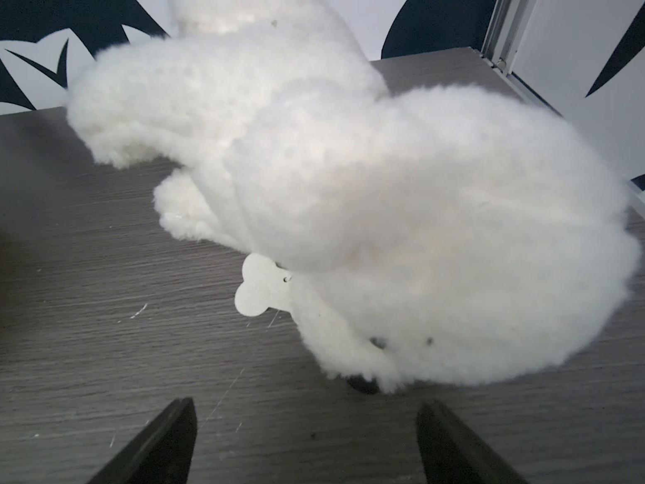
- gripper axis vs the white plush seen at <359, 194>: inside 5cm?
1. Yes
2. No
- 2.
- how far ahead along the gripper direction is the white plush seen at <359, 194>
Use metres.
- 0.006m.
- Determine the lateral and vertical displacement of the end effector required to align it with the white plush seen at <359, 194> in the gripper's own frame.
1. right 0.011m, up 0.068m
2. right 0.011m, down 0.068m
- 1.
